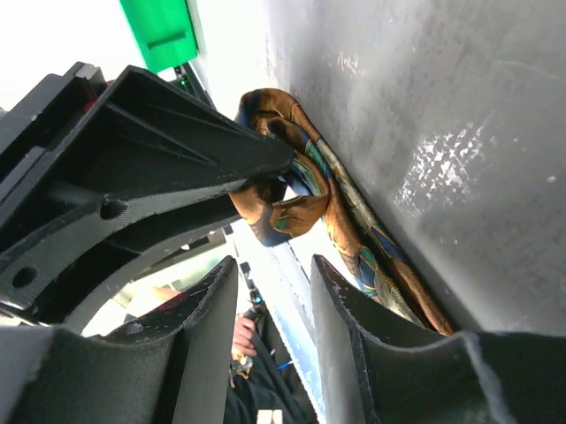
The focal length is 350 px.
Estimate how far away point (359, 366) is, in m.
0.063
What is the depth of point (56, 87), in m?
0.134
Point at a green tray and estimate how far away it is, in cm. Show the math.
Position in the image: (160, 22)
Opposite edges: (135, 37), (189, 19)
Span in the image = sqrt((189 - 135)**2 + (37 - 19)**2) = 57 px
Real span ~ 5.8 cm
Distance from the camera = focal length * real span / span in the image = 350 * 5.8 / 57 = 35.6 cm
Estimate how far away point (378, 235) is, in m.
0.135
